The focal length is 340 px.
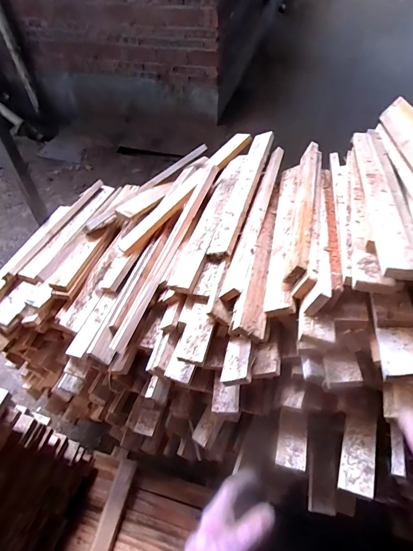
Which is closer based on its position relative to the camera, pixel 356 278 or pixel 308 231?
pixel 356 278

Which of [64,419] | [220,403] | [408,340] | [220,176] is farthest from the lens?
[64,419]

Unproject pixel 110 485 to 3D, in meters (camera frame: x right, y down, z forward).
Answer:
(-0.299, 0.654, 1.053)

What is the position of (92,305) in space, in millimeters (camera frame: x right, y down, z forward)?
(-297, 78, 879)

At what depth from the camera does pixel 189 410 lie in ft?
2.650

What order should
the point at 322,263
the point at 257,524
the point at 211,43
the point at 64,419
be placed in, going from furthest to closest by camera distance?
1. the point at 211,43
2. the point at 64,419
3. the point at 322,263
4. the point at 257,524

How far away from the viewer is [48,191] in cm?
228.0

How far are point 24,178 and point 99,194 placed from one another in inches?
10.82

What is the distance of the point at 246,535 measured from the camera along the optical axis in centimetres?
40.6

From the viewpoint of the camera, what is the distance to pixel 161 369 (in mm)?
685

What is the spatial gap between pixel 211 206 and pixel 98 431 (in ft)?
3.355

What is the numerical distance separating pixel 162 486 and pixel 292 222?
3.065ft

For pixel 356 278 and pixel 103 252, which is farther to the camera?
pixel 103 252

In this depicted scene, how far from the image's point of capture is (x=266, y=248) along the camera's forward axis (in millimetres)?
719

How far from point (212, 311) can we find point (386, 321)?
0.962 ft

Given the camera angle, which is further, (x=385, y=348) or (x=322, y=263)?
(x=322, y=263)

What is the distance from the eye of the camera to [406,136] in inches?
25.53

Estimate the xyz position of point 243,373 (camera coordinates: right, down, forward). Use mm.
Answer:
(65, 172, 591)

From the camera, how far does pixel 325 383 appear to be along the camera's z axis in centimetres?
56.6

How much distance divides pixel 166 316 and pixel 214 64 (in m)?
2.428

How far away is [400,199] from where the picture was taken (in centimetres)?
56.0

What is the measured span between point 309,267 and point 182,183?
23.24 inches

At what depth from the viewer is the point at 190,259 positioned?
2.414ft
